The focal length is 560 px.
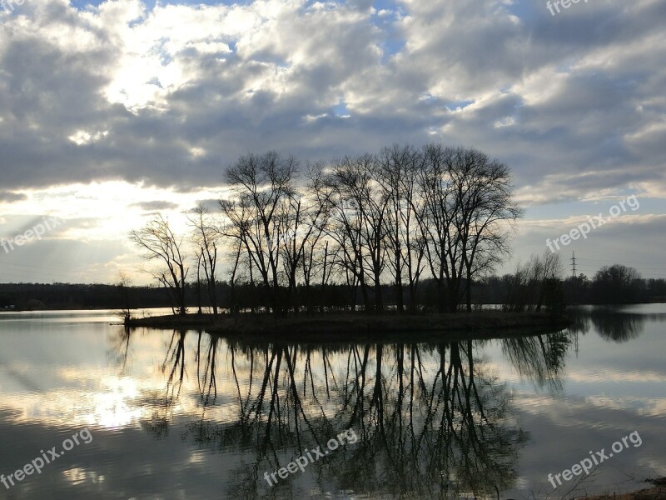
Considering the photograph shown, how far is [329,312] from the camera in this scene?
2186 inches

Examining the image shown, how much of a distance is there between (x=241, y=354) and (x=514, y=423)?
21.1 m

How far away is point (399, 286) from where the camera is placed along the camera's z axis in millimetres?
51719

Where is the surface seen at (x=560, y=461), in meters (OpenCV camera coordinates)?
(4.09, 3.80, 10.00)

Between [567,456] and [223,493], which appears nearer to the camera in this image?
[223,493]

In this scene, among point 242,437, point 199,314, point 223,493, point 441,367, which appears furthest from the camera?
point 199,314

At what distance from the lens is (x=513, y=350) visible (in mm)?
31125

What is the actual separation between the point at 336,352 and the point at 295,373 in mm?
8419

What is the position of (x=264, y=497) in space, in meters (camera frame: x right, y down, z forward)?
(-1.06, 3.80, 8.57)

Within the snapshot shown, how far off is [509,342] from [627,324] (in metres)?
22.8

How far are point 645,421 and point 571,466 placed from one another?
4.39 metres

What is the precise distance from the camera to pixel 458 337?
4122cm

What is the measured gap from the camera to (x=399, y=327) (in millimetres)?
44812

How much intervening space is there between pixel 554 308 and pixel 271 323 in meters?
28.5

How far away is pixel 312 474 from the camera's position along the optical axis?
31.6 ft

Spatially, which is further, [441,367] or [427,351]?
[427,351]

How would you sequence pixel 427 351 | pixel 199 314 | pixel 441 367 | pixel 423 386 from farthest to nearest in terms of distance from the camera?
pixel 199 314 > pixel 427 351 > pixel 441 367 > pixel 423 386

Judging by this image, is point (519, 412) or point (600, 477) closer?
point (600, 477)

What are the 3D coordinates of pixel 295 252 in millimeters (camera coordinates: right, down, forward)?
(-3510, 270, 51531)

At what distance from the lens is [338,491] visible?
8.70 meters

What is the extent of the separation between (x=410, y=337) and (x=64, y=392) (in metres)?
26.7

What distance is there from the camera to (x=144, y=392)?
728 inches

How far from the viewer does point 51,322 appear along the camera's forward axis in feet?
227
